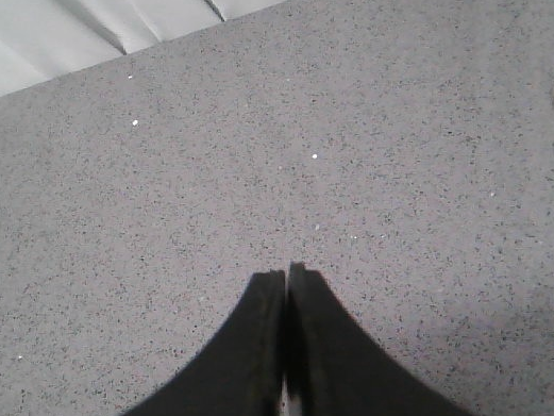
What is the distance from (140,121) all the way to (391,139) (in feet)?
0.971

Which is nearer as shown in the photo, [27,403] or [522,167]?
[522,167]

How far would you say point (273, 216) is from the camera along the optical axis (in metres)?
0.477

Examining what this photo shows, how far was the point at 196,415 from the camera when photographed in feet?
0.211

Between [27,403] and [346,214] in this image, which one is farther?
[27,403]

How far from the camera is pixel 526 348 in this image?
0.354 metres

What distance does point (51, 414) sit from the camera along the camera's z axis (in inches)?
18.54

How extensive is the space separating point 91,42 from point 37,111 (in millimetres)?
119

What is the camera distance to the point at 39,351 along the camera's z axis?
507mm

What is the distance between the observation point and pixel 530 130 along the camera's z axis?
0.421m

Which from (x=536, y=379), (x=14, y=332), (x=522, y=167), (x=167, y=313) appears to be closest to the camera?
(x=536, y=379)

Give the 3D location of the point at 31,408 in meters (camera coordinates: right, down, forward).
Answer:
(-0.219, 0.178, 0.482)

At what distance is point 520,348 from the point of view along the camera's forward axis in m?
0.355

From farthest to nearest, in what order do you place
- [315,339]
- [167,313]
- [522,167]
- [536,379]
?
[167,313], [522,167], [536,379], [315,339]

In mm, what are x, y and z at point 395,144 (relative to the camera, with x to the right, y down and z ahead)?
(106, -57, 463)

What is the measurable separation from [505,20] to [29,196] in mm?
542

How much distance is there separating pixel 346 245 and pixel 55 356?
289 millimetres

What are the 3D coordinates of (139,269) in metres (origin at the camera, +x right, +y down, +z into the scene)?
(-0.131, 0.059, 0.506)

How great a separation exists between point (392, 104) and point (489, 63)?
9.2 centimetres

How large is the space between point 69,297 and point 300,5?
0.399 meters

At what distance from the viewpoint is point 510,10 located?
1.579 feet

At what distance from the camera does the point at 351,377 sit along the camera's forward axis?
0.074 metres

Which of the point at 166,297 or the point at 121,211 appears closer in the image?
the point at 166,297
